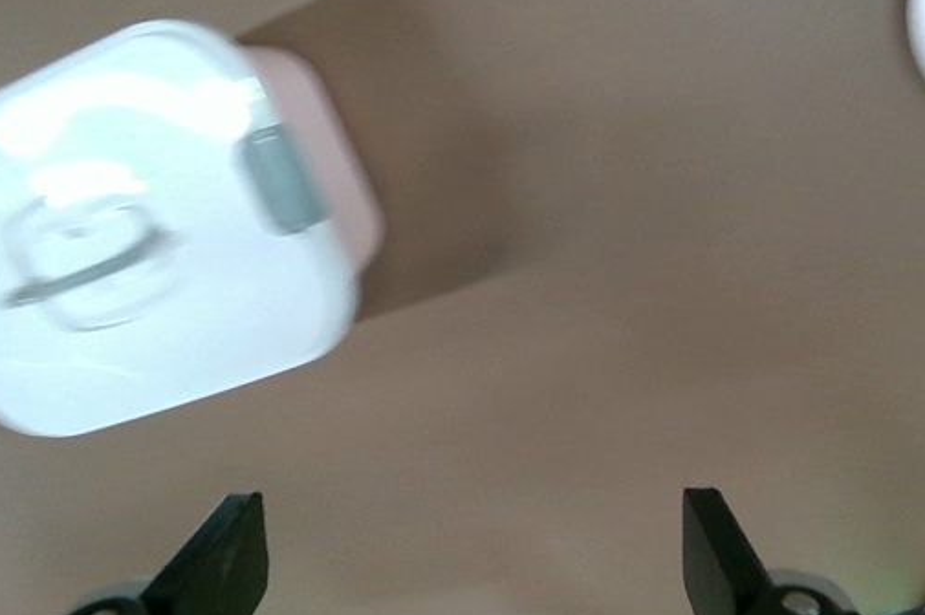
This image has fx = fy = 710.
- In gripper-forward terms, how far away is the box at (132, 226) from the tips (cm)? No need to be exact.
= 32
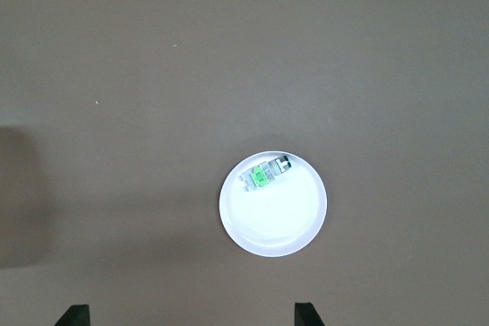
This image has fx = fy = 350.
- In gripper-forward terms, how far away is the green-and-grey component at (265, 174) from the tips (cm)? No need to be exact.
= 42
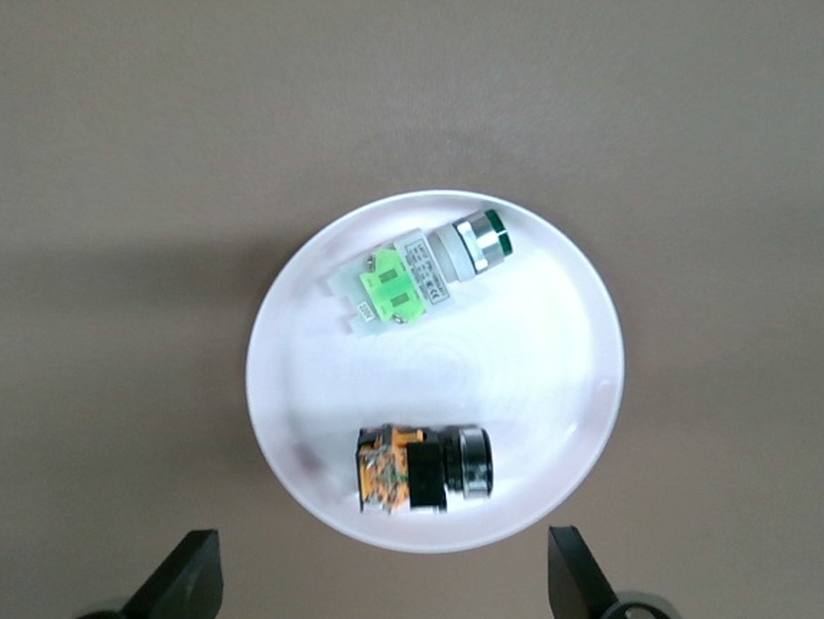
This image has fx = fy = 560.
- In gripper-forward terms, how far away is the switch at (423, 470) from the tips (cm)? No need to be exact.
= 10
